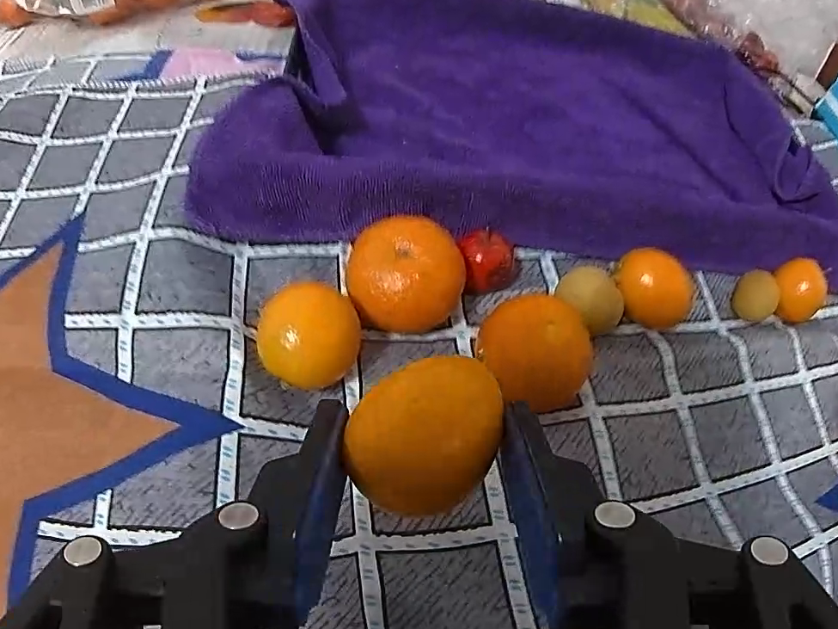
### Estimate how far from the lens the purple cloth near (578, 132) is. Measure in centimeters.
about 28.8 cm

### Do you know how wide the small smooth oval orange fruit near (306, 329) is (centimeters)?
about 3.3 cm

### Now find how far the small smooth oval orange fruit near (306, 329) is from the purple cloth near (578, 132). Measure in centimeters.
about 20.6 cm

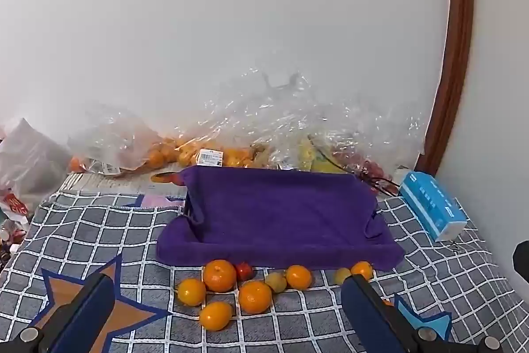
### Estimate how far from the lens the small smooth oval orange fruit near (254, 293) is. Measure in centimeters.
about 30.4 cm

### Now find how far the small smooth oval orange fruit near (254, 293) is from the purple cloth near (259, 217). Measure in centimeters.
about 16.9 cm

